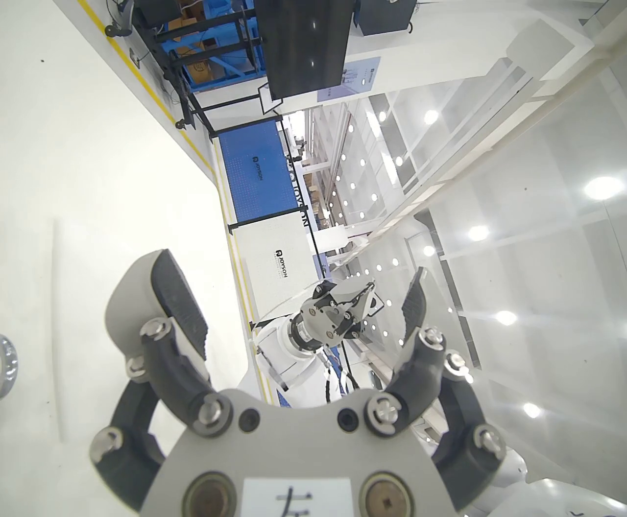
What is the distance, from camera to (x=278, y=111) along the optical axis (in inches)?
134.09

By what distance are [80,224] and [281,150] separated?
145.20 inches

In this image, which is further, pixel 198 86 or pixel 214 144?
pixel 214 144

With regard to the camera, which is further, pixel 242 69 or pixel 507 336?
pixel 507 336

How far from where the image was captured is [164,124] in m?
2.100

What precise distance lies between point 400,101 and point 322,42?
550.9cm

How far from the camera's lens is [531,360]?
220.53 inches

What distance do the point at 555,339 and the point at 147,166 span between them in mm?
8013

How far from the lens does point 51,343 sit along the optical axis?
0.177m

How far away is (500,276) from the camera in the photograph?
5946 millimetres

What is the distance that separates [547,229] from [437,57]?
4533 millimetres

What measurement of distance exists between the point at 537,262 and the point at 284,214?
602.4 cm

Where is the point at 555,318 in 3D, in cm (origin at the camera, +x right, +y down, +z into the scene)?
(582.4, 139.1, 499.8)

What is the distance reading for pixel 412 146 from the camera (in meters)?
6.450

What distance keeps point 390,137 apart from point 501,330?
6433mm

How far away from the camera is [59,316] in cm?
18.9

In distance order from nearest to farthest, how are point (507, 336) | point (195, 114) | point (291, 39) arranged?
point (291, 39) → point (195, 114) → point (507, 336)

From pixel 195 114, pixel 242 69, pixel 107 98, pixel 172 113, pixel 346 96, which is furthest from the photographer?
pixel 346 96

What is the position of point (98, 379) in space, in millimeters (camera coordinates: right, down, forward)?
(-200, 117, 213)

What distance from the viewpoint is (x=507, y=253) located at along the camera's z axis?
5696mm

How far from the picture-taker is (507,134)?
5066 millimetres

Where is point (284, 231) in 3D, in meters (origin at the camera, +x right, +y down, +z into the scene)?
(-0.296, -0.403, 3.460)

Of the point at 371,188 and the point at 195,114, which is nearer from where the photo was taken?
the point at 195,114
